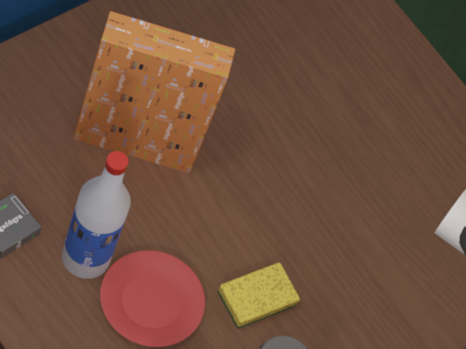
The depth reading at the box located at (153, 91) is 2.76 m.
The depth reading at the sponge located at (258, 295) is 2.82 m.
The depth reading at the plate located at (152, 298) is 2.80 m.
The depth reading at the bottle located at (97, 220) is 2.64 m.
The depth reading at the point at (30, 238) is 2.80 m.
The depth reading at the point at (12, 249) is 2.78 m.
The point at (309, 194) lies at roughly 2.96 m from the camera.
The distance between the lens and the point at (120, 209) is 2.64 m.
